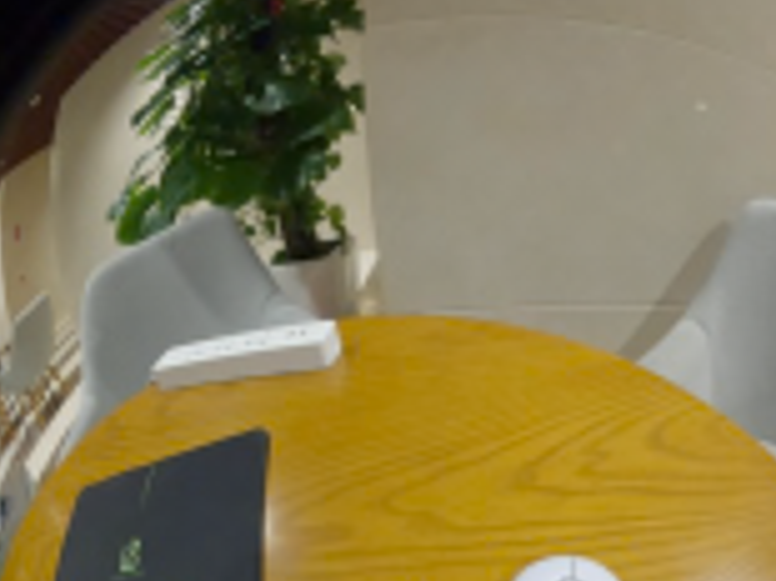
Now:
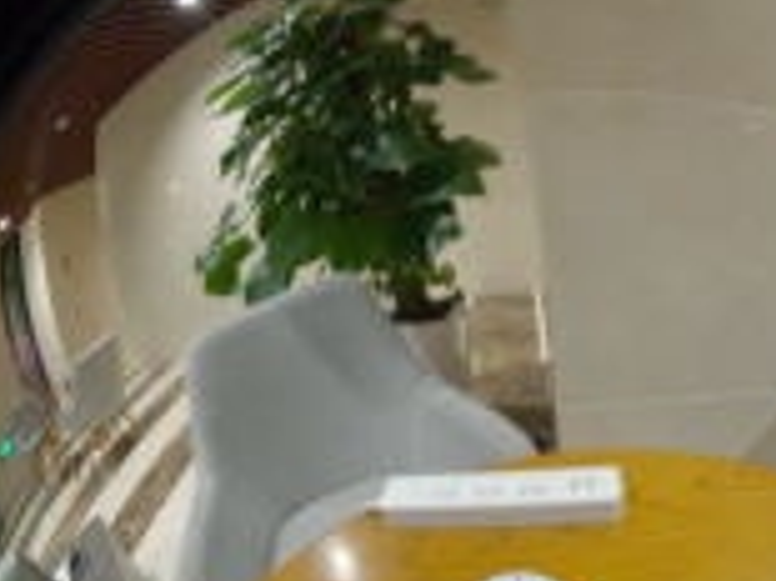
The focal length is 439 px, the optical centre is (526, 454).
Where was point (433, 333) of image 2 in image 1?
[317, 272]
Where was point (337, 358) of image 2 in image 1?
[202, 283]
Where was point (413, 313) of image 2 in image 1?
[300, 253]
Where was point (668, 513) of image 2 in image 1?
[383, 361]
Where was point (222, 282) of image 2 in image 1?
[132, 232]
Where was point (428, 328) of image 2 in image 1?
[312, 266]
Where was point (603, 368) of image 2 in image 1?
[430, 276]
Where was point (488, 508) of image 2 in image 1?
[222, 361]
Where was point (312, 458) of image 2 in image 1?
hidden
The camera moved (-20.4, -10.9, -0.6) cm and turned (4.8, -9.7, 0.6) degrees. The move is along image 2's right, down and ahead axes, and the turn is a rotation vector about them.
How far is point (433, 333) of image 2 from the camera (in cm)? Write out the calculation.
Match in image 1: (317, 272)
Lens distortion: too large to triangulate
Estimated depth ~ 165.4 cm
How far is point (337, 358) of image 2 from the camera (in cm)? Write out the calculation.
Match in image 1: (202, 283)
Lens distortion: too large to triangulate
Estimated depth ~ 91.9 cm
